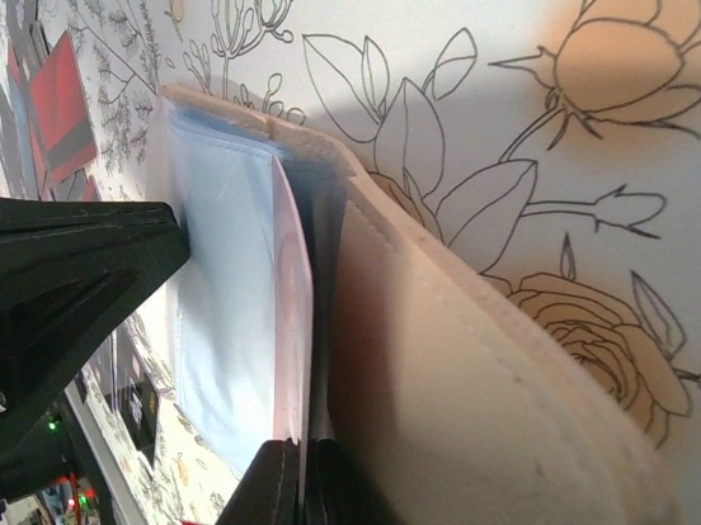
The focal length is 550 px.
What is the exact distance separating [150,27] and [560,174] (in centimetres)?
13.1

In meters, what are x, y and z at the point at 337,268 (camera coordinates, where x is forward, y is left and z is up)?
(0.100, 0.003, -0.001)

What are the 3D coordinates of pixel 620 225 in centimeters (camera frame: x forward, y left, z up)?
(6.6, -3.1, 0.4)

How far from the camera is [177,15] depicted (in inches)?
5.45

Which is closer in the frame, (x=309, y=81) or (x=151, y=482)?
(x=309, y=81)

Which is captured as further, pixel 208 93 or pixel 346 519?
pixel 208 93

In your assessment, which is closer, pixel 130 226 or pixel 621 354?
pixel 621 354

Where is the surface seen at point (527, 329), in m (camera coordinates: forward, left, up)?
(0.076, -0.024, -0.009)

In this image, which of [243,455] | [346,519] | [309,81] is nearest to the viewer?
[346,519]

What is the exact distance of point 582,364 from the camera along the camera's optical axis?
0.073 meters

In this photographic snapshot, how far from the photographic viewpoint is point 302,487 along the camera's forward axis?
0.254 ft

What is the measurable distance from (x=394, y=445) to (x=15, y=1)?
31.4 cm

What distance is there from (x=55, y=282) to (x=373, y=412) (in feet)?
0.271

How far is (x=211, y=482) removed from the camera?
206mm

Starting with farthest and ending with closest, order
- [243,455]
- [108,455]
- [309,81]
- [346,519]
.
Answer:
[108,455] > [243,455] > [309,81] > [346,519]

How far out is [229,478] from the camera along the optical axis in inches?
7.41

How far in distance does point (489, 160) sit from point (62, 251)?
0.099m

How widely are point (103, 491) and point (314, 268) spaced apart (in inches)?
15.51

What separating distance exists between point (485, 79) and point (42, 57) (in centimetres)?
25.9

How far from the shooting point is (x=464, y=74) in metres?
0.077

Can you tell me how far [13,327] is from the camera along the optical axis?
145 millimetres

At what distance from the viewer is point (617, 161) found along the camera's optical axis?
0.064 meters

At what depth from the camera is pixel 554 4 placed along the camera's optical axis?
6.6 cm
